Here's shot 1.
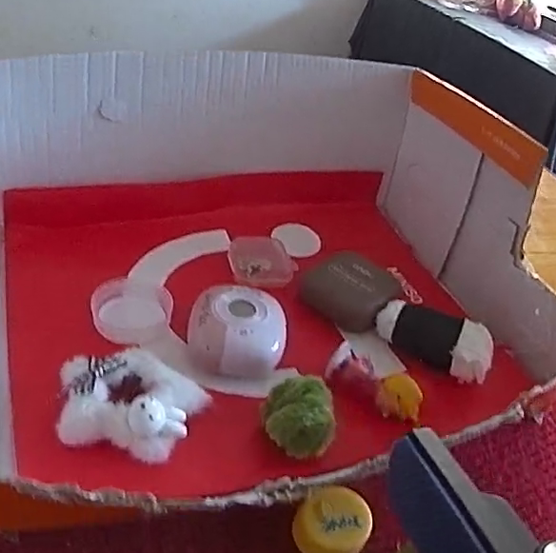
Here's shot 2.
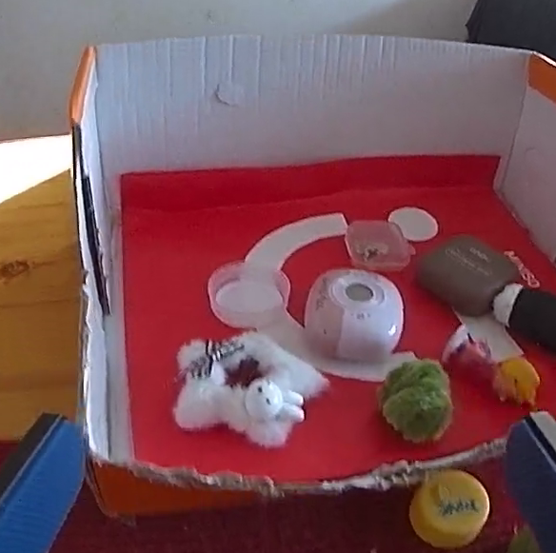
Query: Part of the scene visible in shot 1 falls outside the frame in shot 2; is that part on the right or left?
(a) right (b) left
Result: a
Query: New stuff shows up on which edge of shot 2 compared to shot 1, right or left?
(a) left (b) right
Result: a
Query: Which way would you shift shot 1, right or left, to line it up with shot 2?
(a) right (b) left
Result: a
